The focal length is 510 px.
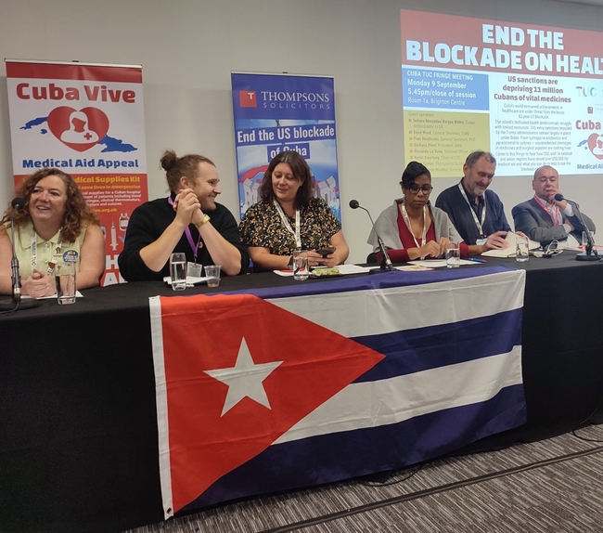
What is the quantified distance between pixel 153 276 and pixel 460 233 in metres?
1.90

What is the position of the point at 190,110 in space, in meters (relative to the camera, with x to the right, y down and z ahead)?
(-0.83, -1.17, 3.78)

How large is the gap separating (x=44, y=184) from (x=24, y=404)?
91 cm

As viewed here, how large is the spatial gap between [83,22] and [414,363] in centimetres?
320

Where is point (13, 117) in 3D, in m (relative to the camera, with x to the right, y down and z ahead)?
(-1.80, -0.93, 3.17)

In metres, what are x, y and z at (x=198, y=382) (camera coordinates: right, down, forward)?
(-0.32, 0.36, 1.58)

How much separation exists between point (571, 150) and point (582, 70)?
793mm

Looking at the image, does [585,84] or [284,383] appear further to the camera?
[585,84]

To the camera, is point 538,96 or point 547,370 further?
point 538,96

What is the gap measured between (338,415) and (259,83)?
2.80 m

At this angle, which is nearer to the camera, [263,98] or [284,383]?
[284,383]

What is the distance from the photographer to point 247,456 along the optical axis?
5.40ft

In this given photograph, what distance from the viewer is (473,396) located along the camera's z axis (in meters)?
1.95

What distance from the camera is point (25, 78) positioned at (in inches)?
125

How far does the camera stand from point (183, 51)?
12.2 feet

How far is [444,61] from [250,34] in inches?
66.6

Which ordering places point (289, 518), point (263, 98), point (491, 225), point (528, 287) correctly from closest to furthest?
1. point (289, 518)
2. point (528, 287)
3. point (491, 225)
4. point (263, 98)

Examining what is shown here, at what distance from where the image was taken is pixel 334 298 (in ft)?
5.66

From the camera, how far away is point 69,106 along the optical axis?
327cm

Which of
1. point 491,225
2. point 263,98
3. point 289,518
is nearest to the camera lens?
point 289,518

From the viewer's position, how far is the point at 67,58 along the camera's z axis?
344 centimetres

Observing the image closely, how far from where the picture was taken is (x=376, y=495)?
173 cm

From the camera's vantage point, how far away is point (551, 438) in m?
2.11
